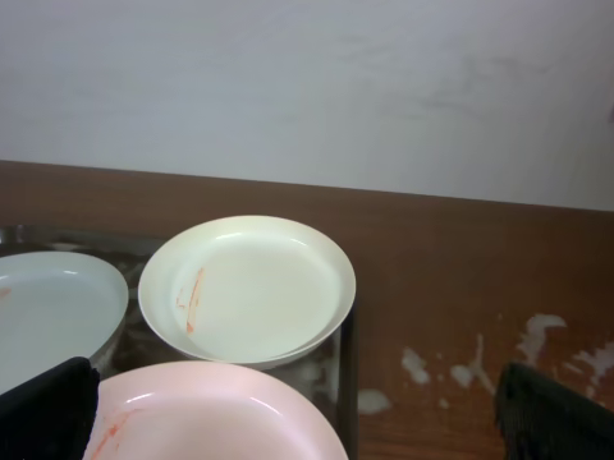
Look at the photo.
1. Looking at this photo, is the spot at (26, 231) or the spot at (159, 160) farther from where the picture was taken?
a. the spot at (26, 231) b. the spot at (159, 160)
b. the spot at (159, 160)
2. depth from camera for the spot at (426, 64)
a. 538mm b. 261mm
a. 538mm
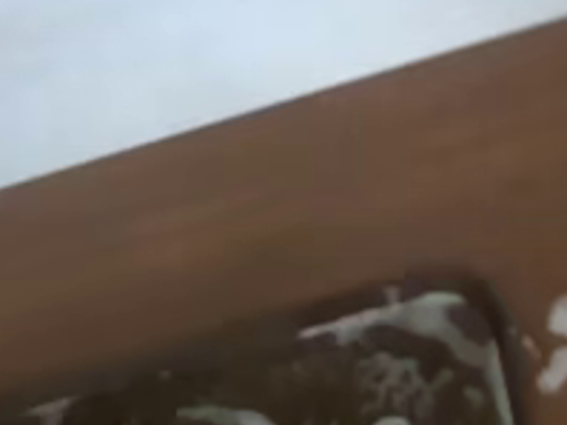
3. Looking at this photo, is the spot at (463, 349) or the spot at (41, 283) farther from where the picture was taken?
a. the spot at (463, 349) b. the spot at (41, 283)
b. the spot at (41, 283)
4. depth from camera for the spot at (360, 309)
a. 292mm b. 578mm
b. 578mm
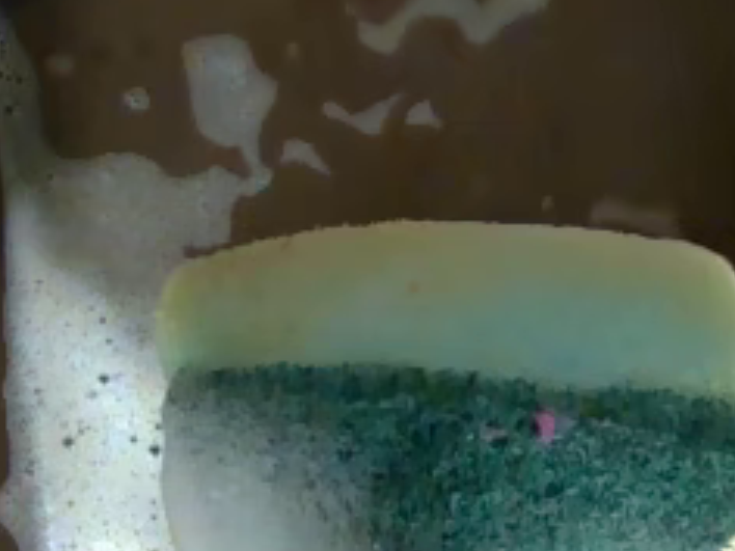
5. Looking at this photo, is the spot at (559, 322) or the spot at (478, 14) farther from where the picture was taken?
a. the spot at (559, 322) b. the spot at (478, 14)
b. the spot at (478, 14)
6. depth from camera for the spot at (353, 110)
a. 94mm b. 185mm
b. 185mm
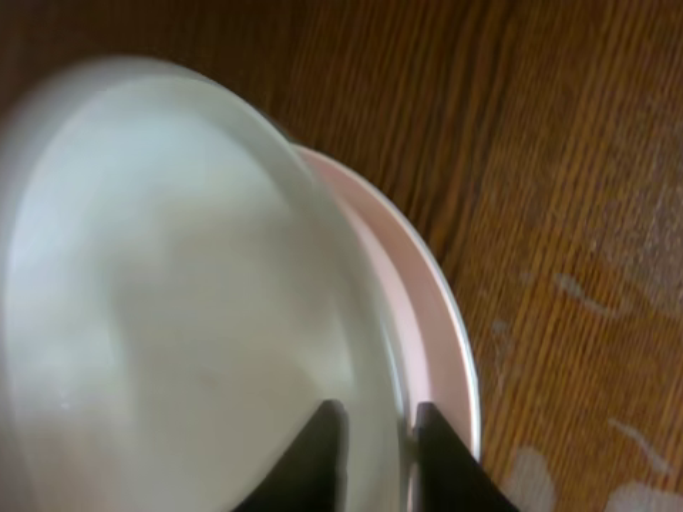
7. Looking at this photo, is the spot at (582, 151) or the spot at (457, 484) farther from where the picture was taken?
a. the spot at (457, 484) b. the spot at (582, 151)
b. the spot at (582, 151)
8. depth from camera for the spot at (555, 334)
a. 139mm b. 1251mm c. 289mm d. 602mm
a. 139mm
